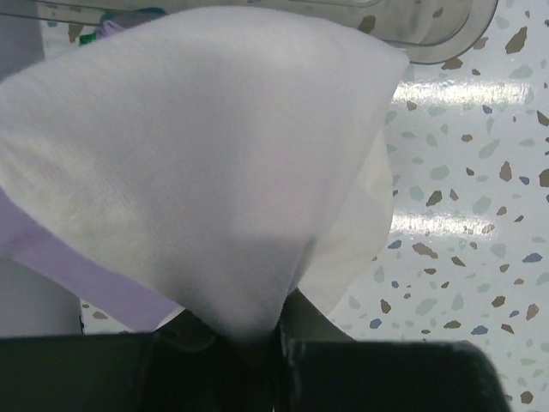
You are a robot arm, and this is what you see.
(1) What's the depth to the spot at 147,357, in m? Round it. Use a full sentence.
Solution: The camera is separated from the spot at 147,357 by 0.04 m.
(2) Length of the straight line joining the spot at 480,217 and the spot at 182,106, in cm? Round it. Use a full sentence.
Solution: Taking depth into account, the spot at 480,217 and the spot at 182,106 are 36 cm apart.
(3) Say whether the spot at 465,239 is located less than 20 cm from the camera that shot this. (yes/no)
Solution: No.
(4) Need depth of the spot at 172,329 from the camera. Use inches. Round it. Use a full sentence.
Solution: The spot at 172,329 is at a depth of 3 in.
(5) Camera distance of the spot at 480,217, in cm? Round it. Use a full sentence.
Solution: The estimated depth of the spot at 480,217 from the camera is 36 cm.
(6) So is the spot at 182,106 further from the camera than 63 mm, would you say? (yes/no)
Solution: Yes.
